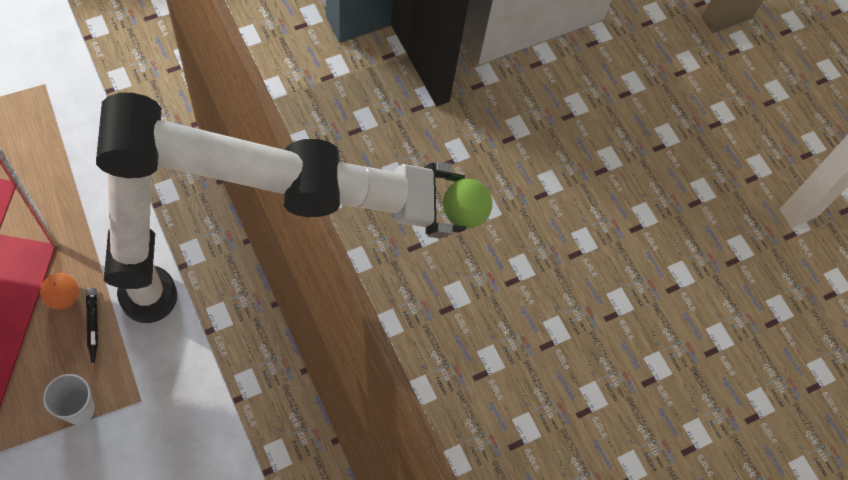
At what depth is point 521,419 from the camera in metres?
2.579

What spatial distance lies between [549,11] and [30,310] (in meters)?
1.815

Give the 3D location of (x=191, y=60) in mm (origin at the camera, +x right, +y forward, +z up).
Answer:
(-551, 2352, 425)

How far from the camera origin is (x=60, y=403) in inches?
62.82

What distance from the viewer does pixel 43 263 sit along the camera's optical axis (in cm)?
171.1

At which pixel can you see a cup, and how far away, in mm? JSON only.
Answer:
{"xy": [69, 399], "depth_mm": 1618}

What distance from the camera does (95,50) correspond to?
2.942m

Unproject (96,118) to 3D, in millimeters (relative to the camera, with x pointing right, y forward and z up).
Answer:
(-609, 1846, 226)

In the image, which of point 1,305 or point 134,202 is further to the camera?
point 1,305

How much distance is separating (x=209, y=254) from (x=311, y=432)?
1.865ft

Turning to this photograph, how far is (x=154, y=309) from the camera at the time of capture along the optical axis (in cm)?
166.4

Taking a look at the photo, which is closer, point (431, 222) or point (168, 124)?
point (168, 124)

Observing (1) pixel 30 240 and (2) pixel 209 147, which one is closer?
(2) pixel 209 147

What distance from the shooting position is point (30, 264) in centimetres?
170.9

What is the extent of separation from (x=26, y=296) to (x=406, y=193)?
2.447ft

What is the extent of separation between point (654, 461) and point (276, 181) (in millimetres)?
1640

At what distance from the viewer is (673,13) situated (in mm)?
3171

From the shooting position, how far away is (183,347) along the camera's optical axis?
5.501 ft
